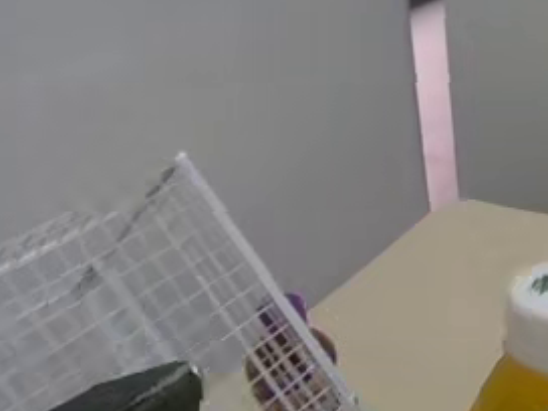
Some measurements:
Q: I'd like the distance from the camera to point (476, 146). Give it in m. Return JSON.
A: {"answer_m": 1.036}
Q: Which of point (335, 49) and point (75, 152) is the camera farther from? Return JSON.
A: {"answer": "point (335, 49)"}
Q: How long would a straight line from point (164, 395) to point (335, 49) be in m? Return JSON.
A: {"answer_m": 0.794}
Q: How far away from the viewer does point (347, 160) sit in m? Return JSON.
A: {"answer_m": 0.888}
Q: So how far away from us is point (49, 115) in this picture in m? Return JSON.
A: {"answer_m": 0.663}
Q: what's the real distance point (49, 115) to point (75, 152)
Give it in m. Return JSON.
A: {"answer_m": 0.035}
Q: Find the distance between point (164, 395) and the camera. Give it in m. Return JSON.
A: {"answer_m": 0.087}
